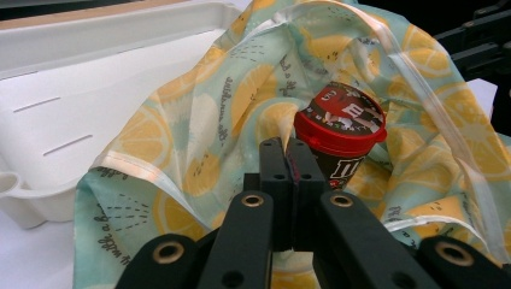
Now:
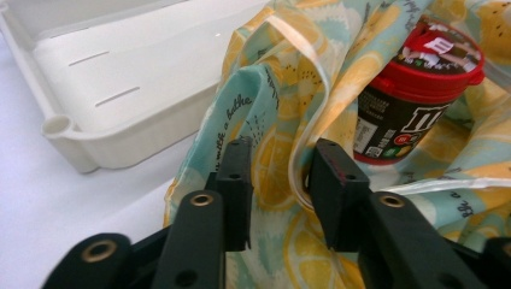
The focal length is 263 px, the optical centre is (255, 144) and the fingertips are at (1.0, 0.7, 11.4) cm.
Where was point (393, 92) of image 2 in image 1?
[319, 147]
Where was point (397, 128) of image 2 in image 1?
[327, 175]
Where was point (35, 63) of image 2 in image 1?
out of view
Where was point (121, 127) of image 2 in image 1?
[73, 183]
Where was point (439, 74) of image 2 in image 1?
[352, 135]
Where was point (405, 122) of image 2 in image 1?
[332, 170]
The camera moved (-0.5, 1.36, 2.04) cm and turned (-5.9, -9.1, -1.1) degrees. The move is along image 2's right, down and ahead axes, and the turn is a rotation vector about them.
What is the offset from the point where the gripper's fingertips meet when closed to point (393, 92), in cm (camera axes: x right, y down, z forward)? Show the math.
In image 1: (319, 147)
Lens distortion: small
With the camera's turn undone = (319, 147) rotated by (5.9, 9.1, 1.1) degrees = (366, 121)
Disparity in y = 121 − 92 = 29 px
Pixels from centre = 121 − 144 = -23 px
Depth = (focal length × move down − pixels from centre × move ahead) ÷ disparity = (263 × 1.36 − (-23) × 2.04) ÷ 29 = (357.68 − (-46.92)) ÷ 29 = 404.6 ÷ 29 = 14.0 cm
Right of the camera = (x − centre x) × depth ÷ focal length = (393 − 255) × 14.0 ÷ 263 = 7.3 cm
Down from the camera = (y − centre y) × depth ÷ focal length = (92 − 144) × 14.0 ÷ 263 = -2.8 cm
From the fingertips = (right, down, depth) − fingertips = (7.3, -2.8, 14.0) − (1.0, 0.7, 11.4) = (6.3, -3.5, 2.6) cm
Between the fingers? no
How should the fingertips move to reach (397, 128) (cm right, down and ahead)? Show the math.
In image 1: (327, 175)
Lens distortion: small
With the camera's turn undone = (327, 175) rotated by (5.9, 9.1, 1.1) degrees = (373, 151)
Disparity in x = 373 − 397 = -24 px
Pixels from centre = 373 − 255 = 118 px
Depth = (focal length × move right − pixels from centre × move ahead) ÷ disparity = (263 × (-0.5) − 118 × 2.04) ÷ (-24) = (-131.5 − 240.72) ÷ (-24) = -372.22 ÷ (-24) = 15.5 cm
Right of the camera = (x − centre x) × depth ÷ focal length = (397 − 255) × 15.5 ÷ 263 = 8.4 cm
Down from the camera = (y − centre y) × depth ÷ focal length = (128 − 144) × 15.5 ÷ 263 = -0.9 cm
From the fingertips = (right, down, depth) − fingertips = (8.4, -0.9, 15.5) − (1.0, 0.7, 11.4) = (7.4, -1.6, 4.1) cm
Between the fingers? no
